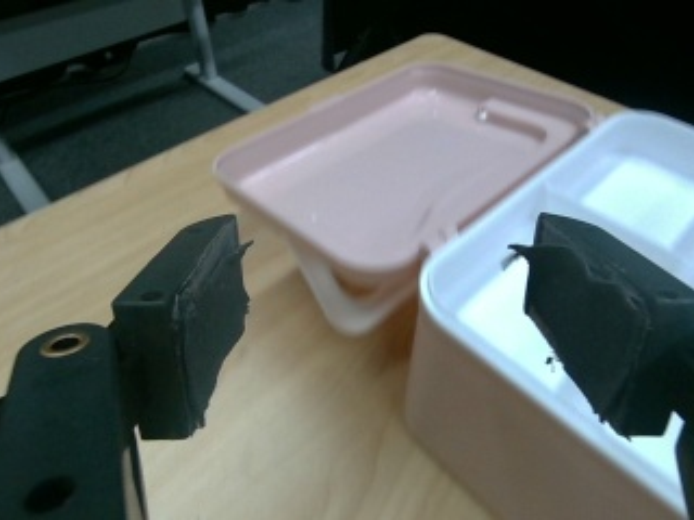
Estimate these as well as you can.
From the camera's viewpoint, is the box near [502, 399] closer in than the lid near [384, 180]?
yep

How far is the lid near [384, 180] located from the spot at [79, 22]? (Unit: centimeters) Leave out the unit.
158.6

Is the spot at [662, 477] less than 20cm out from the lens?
yep

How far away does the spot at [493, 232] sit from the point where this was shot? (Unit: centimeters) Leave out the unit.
23.1

